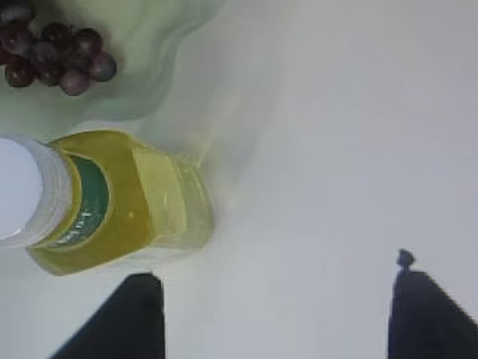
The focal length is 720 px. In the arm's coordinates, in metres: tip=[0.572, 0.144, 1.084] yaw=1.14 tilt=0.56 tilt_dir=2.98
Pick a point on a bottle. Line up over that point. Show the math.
Bottle: at (92, 198)
Going straight down, the gripper lands at: (352, 277)
Error right in the picture ~ -0.099 m
Error up in the picture ~ 0.033 m
Picture right, in the arm's axes = (cos(yaw), sin(yaw)) = (cos(1.14), sin(1.14)) = (0.418, 0.909)
Picture up, in the arm's axes = (-sin(yaw), cos(yaw)) = (-0.909, 0.418)
Move = error right * picture right + error up * picture up = -0.099 * (0.418, 0.909) + 0.033 * (-0.909, 0.418) = (-0.071, -0.076) m
Goal = tip + move = (0.572, 0.144) + (-0.071, -0.076) = (0.501, 0.068) m
Distance to move = sqrt((-0.071)**2 + (-0.076)**2) = 0.104 m
Lined up already (within 0.02 m)? 0.104 >= 0.02, so no
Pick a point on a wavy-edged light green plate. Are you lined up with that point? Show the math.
Wavy-edged light green plate: at (151, 6)
Going straight down, the gripper lands at: (352, 277)
Error right in the picture ~ -0.131 m
Error up in the picture ~ 0.172 m
Picture right, in the arm's axes = (cos(yaw), sin(yaw)) = (cos(1.14), sin(1.14)) = (0.418, 0.909)
Picture up, in the arm's axes = (-sin(yaw), cos(yaw)) = (-0.909, 0.418)
Move = error right * picture right + error up * picture up = -0.131 * (0.418, 0.909) + 0.172 * (-0.909, 0.418) = (-0.211, -0.047) m
Goal = tip + move = (0.572, 0.144) + (-0.211, -0.047) = (0.361, 0.097) m
Distance to move = sqrt((-0.211)**2 + (-0.047)**2) = 0.216 m
Lined up (within 0.02 m)? 0.216 >= 0.02, so no
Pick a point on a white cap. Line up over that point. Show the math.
White cap: at (6, 183)
Going straight down, the gripper lands at: (352, 277)
Error right in the picture ~ -0.114 m
Error up in the picture ~ 0.036 m
Picture right, in the arm's axes = (cos(yaw), sin(yaw)) = (cos(1.14), sin(1.14)) = (0.418, 0.909)
Picture up, in the arm's axes = (-sin(yaw), cos(yaw)) = (-0.909, 0.418)
Move = error right * picture right + error up * picture up = -0.114 * (0.418, 0.909) + 0.036 * (-0.909, 0.418) = (-0.080, -0.089) m
Goal = tip + move = (0.572, 0.144) + (-0.080, -0.089) = (0.492, 0.055) m
Distance to move = sqrt((-0.080)**2 + (-0.089)**2) = 0.120 m
Lined up already (within 0.02 m)? 0.120 >= 0.02, so no
